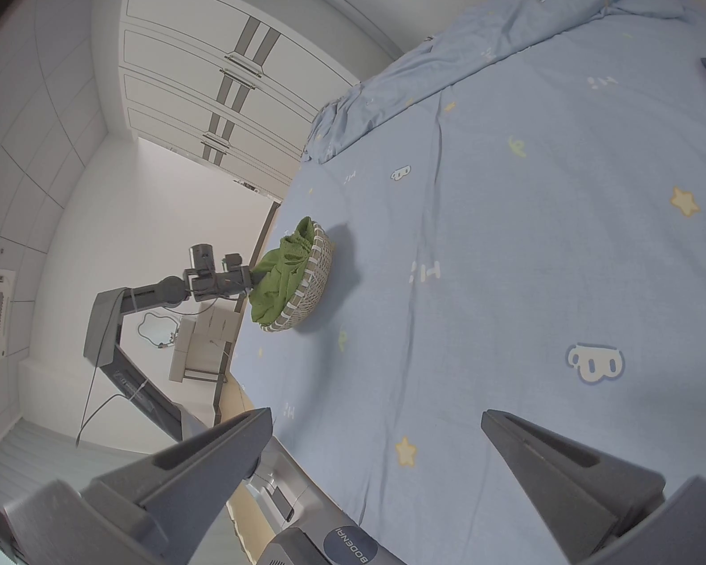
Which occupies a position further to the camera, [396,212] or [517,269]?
[396,212]

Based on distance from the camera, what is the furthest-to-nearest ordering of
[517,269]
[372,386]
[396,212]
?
[396,212], [372,386], [517,269]

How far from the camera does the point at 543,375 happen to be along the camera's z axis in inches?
6.30

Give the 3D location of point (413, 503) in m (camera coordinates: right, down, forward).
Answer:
(0.067, 0.260, 0.195)

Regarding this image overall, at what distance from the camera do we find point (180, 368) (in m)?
2.566

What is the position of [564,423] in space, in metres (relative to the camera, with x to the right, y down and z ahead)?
(0.182, 0.120, 0.128)

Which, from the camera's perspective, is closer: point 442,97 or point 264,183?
point 442,97

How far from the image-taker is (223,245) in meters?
3.167

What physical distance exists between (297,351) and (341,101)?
1.033m

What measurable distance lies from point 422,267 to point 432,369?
0.143m

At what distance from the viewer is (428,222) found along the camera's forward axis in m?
0.344

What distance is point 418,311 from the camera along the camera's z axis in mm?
301

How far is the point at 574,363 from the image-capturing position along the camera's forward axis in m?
0.142

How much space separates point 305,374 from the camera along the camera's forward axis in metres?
0.461

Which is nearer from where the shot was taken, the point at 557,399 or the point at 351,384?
the point at 557,399

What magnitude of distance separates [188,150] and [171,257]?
164.9cm

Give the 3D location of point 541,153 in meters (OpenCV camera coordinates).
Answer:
(0.243, -0.178, 0.225)

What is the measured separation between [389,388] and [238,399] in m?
2.843

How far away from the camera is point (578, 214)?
0.175 m

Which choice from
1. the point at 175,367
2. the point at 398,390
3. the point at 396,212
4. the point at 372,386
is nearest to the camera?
the point at 398,390

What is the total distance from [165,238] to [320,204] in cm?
318.4

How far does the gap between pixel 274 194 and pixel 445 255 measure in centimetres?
237.0

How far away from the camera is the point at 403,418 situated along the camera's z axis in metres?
0.256
